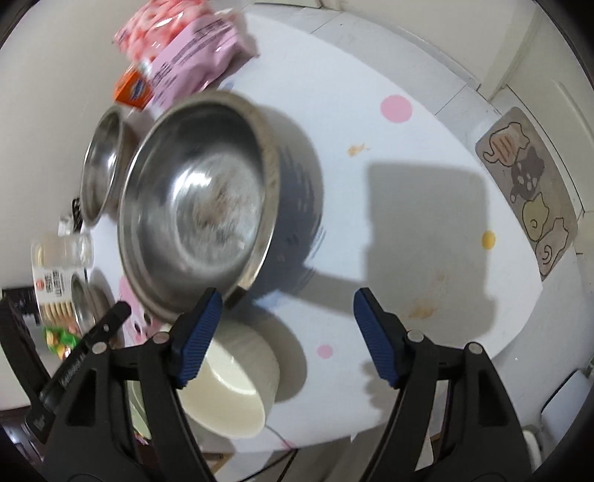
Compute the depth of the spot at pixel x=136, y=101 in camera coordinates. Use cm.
24.4 cm or so.
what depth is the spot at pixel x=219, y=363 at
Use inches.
Approximately 7.9 in.
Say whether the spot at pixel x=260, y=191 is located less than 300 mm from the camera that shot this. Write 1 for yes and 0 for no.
1
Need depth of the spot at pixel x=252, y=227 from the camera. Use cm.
Around 18.3 cm.
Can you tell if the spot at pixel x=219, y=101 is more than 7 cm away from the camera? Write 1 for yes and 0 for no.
1
